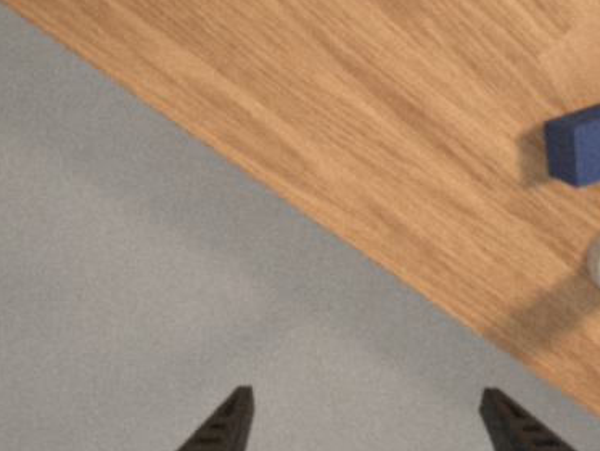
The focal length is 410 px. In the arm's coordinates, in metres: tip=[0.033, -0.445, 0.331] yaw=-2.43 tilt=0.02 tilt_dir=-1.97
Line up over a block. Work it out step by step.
Block: pixel (594, 144)
Where the gripper would land: (338, 183)
Gap right in the image ~ 0.191 m
Gap up in the image ~ 0.039 m
Image right, in the arm's axes = (cos(yaw), sin(yaw)) = (cos(-2.43), sin(-2.43)) = (-0.757, -0.653)
Image up, in the arm's axes = (-sin(yaw), cos(yaw)) = (0.653, -0.757)
Move = gap right * image right + gap up * image up = 0.191 * (-0.757, -0.653) + 0.039 * (0.653, -0.757) = (-0.119, -0.154) m
Target = tip + move = (0.033, -0.445) + (-0.119, -0.154) = (-0.086, -0.599) m
Length of the move = sqrt((-0.119)**2 + (-0.154)**2) = 0.195 m
Already lined up (within 0.02 m)? 0.195 >= 0.02, so no
